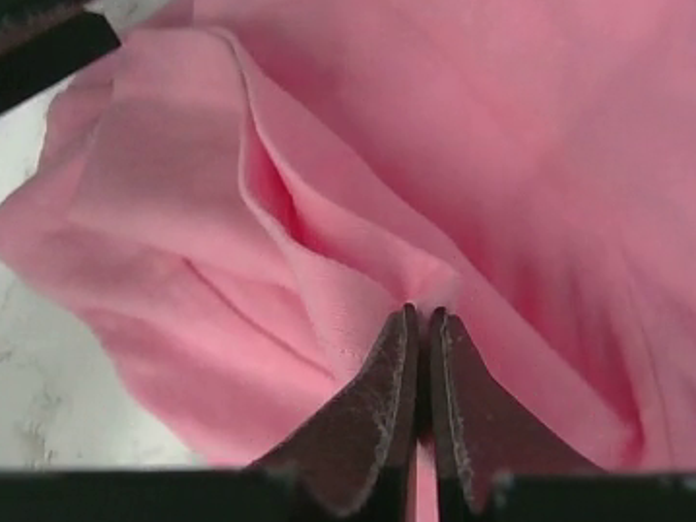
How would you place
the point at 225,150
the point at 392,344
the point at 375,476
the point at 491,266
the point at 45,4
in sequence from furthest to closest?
1. the point at 225,150
2. the point at 491,266
3. the point at 45,4
4. the point at 392,344
5. the point at 375,476

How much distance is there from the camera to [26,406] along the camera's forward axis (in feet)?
1.002

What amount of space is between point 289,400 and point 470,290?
7.4 centimetres

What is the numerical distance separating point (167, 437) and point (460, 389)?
18.2 centimetres

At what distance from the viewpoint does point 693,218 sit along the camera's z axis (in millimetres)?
163

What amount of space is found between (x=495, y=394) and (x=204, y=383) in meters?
0.152

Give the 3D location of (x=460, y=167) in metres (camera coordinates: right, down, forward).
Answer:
(0.029, -0.024, 0.193)

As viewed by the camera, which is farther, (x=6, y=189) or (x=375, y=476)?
(x=6, y=189)

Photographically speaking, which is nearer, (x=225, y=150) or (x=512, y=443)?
(x=512, y=443)

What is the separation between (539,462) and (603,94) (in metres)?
0.119

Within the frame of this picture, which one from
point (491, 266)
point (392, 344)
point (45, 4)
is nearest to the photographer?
point (392, 344)

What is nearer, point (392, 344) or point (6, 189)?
point (392, 344)

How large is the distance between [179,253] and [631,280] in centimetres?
12.7

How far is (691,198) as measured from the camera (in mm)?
163

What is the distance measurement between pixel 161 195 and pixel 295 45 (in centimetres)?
5.8

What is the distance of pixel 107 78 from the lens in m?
0.259

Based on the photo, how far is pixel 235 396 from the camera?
23.2 centimetres

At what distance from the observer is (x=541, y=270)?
7.23 inches

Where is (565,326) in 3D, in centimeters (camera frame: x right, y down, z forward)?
(5.3, 1.6, 18.0)

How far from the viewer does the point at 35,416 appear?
302mm

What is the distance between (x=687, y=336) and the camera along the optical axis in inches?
6.50

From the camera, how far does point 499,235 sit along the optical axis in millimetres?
189

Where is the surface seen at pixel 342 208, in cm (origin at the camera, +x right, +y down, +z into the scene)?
(-0.1, -1.2, 18.0)
